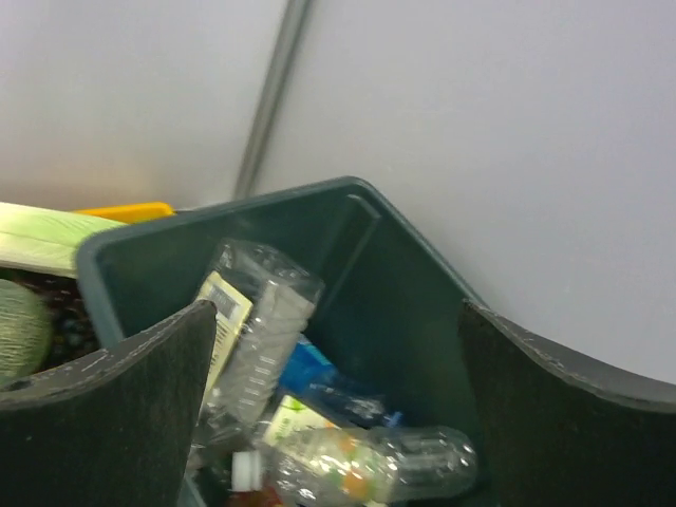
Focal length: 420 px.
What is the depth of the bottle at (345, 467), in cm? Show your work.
Physical size ≈ 22.1 cm
Endpoints: (232, 468), (476, 466)
Apparent size = √((476 − 232)² + (468 − 466)²) = 244 px
Depth = focal length × physical size / apparent size = 420 × 22.1 / 244 = 38.0 cm
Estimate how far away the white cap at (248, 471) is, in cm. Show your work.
Physical size ≈ 2.5 cm
Endpoints: (232, 471), (262, 471)
Apparent size = 262 − 232 = 30 px
Depth = focal length × physical size / apparent size = 420 × 2.5 / 30 = 35.0 cm
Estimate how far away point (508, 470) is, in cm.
10.3
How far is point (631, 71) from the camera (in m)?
0.28
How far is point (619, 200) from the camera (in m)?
0.30
